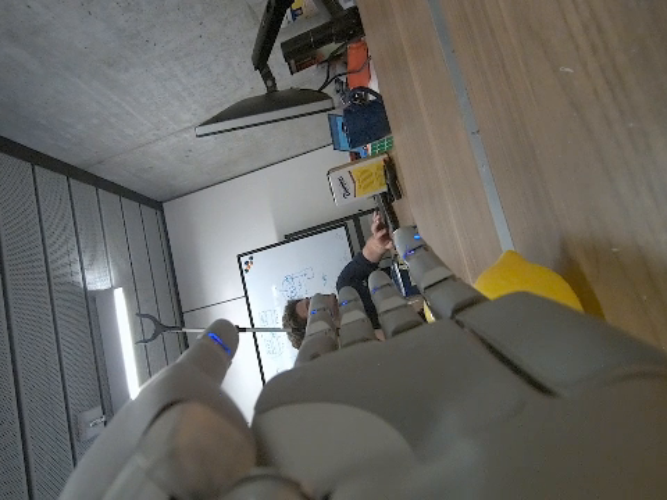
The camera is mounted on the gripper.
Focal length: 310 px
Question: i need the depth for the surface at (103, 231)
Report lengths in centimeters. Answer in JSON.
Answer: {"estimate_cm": 173.9}

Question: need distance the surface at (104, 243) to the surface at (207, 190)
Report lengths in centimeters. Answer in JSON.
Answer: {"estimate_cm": 88.4}

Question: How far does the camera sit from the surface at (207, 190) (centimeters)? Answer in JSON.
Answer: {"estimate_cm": 241.3}

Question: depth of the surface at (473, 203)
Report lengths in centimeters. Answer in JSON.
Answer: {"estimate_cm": 30.7}

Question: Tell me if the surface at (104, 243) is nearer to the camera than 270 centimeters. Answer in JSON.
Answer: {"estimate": true}

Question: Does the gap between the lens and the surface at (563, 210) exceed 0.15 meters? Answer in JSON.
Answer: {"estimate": true}

